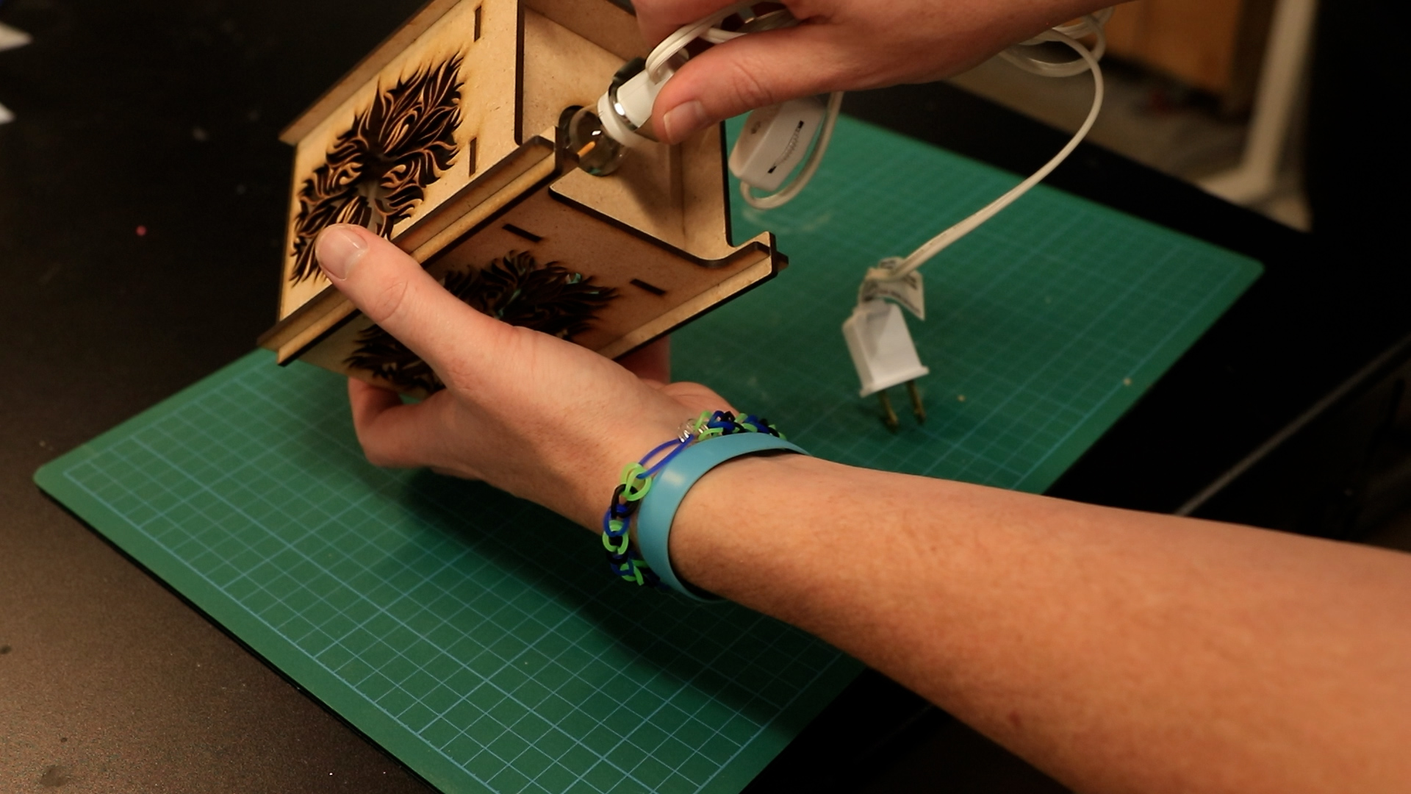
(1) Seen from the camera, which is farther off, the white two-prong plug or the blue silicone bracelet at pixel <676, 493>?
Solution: white two-prong plug
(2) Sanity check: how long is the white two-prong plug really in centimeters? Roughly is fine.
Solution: 5
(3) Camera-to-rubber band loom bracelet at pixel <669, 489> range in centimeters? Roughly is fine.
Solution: 44
